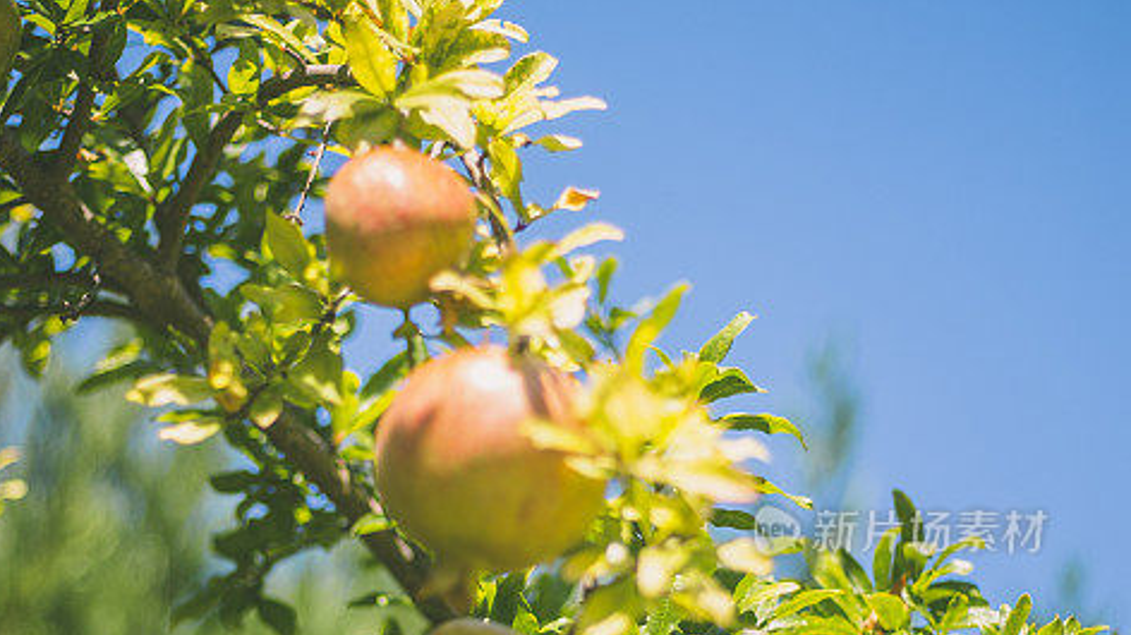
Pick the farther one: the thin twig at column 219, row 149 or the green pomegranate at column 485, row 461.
thin twig
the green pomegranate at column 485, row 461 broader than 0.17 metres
no
